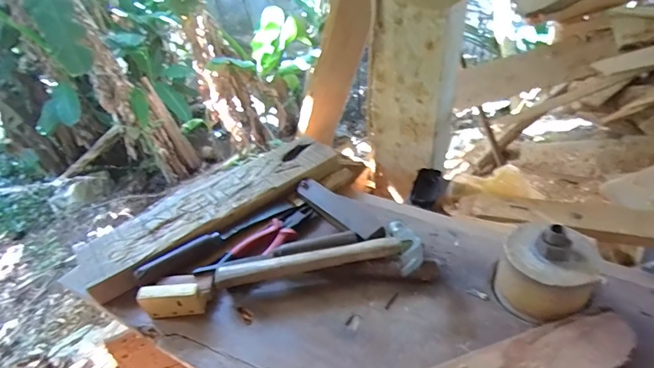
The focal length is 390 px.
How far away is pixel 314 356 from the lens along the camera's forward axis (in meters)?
0.469

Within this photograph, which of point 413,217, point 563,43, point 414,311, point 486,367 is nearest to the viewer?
point 486,367

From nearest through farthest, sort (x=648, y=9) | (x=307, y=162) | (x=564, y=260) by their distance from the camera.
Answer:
(x=564, y=260), (x=307, y=162), (x=648, y=9)

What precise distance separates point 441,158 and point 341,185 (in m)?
0.297

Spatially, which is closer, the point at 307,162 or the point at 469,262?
the point at 469,262

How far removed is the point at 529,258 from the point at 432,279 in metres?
0.122

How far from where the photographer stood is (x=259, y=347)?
489mm

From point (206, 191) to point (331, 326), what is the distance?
1.121 ft

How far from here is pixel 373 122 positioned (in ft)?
2.872

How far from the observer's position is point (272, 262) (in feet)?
1.770

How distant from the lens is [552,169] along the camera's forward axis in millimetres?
1917

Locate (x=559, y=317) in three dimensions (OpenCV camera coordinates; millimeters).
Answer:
(263, 152, 438)

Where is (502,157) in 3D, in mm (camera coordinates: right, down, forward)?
(1060, -162, 2340)

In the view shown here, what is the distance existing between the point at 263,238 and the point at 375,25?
44.6 centimetres

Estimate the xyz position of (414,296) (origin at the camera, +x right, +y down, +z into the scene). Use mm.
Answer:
(114, 148, 506)

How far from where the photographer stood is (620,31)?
1.765 meters

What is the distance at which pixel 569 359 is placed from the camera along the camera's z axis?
403 millimetres

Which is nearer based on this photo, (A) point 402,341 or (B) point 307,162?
(A) point 402,341

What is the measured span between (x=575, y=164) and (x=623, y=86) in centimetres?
46.3

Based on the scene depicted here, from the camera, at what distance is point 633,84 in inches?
73.95

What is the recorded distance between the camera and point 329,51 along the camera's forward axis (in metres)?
0.896

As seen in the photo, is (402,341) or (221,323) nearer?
(402,341)

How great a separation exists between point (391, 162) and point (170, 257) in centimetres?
53.6
